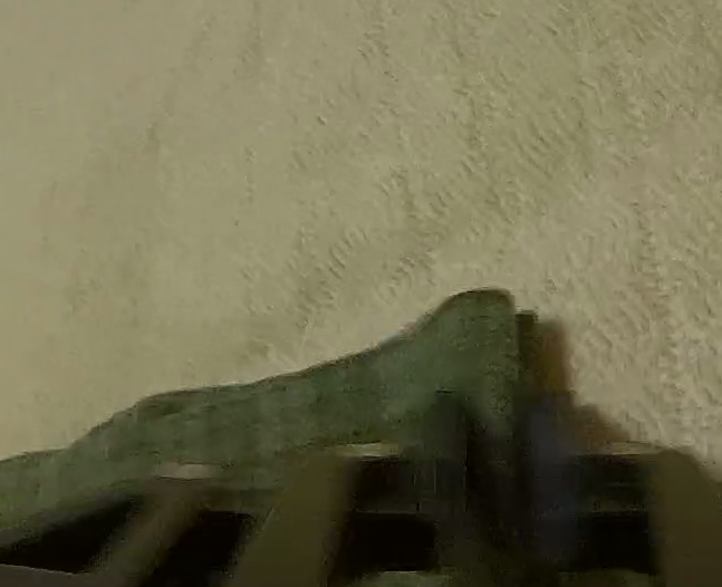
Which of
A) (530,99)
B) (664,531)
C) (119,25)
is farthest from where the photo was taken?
(119,25)

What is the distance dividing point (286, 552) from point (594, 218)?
0.130m

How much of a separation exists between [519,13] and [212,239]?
13.1 cm

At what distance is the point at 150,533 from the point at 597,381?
0.372 ft

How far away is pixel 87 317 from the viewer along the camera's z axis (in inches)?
13.01

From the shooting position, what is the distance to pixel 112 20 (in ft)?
1.494

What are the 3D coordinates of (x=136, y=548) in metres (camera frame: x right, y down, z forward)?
(-0.022, 0.025, 0.076)

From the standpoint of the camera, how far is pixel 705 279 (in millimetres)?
159

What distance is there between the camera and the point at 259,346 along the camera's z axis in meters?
0.246

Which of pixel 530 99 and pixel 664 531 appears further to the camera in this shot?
pixel 530 99

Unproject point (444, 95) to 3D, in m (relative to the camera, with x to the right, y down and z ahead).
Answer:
(0.024, -0.058, 0.234)

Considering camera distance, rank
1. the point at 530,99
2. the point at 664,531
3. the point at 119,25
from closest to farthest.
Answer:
the point at 664,531
the point at 530,99
the point at 119,25

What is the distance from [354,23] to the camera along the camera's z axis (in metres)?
0.280

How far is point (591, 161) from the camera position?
19.0 cm

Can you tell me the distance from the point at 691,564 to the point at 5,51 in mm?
651

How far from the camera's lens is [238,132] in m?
0.303

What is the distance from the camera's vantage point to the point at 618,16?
0.200 meters

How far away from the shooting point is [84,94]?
0.435m

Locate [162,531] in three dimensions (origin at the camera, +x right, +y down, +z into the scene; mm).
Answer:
(-21, 24, 80)

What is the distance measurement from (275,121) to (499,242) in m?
0.121

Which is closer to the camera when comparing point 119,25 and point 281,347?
point 281,347

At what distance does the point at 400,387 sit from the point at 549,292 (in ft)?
0.135
